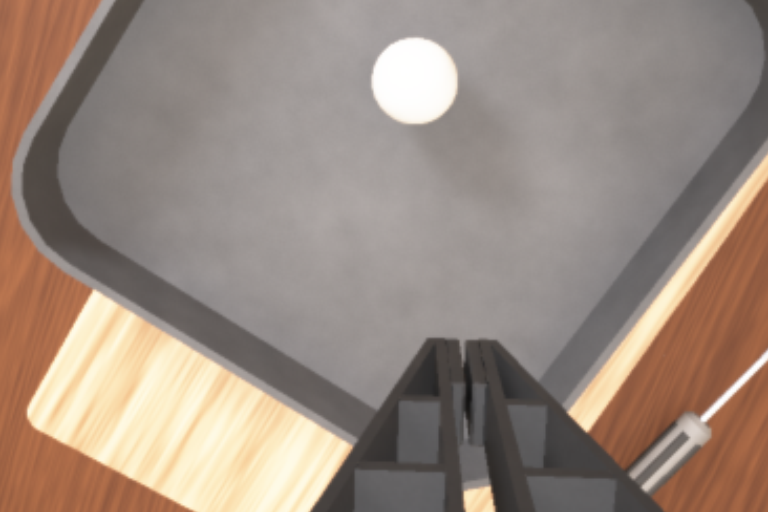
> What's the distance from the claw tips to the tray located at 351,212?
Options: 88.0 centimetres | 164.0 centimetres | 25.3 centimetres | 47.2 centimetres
25.3 centimetres
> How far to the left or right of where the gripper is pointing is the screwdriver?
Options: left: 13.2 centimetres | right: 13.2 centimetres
right: 13.2 centimetres
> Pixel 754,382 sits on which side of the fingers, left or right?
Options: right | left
right
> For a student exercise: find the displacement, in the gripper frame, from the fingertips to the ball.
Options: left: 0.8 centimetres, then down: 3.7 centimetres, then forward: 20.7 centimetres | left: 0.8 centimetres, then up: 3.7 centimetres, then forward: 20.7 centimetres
left: 0.8 centimetres, then up: 3.7 centimetres, then forward: 20.7 centimetres
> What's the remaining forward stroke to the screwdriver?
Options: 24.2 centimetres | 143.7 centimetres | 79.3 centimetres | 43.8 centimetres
24.2 centimetres
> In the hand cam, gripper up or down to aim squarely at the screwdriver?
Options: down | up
down
